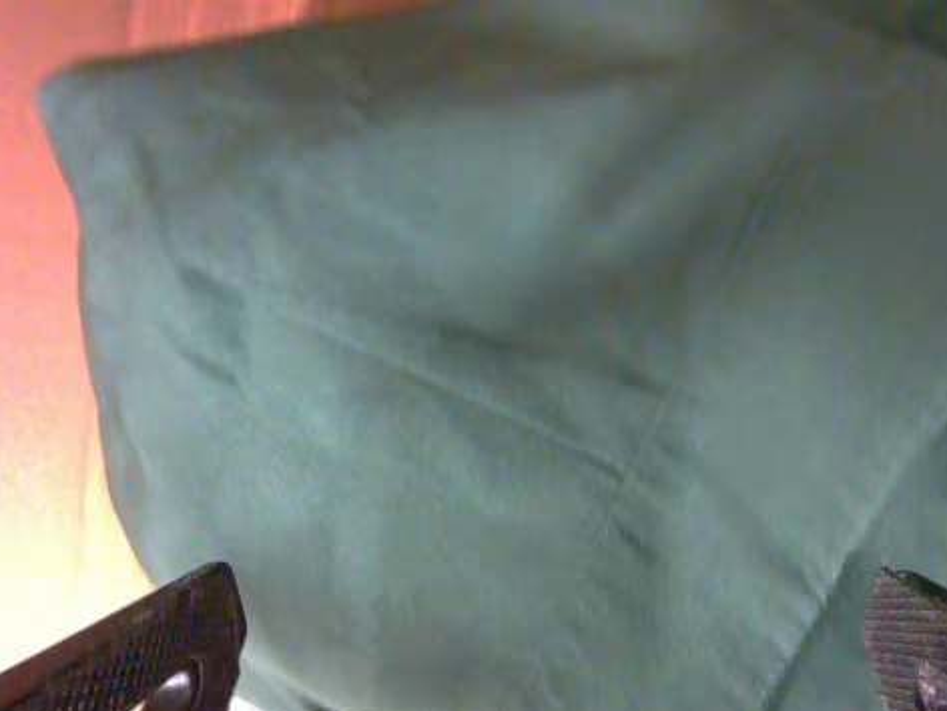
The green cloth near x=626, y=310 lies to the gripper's right.
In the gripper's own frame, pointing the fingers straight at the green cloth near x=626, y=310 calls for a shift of 1.1 centimeters right and 2.8 centimeters up.
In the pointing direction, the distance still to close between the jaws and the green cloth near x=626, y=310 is 4.5 centimeters.
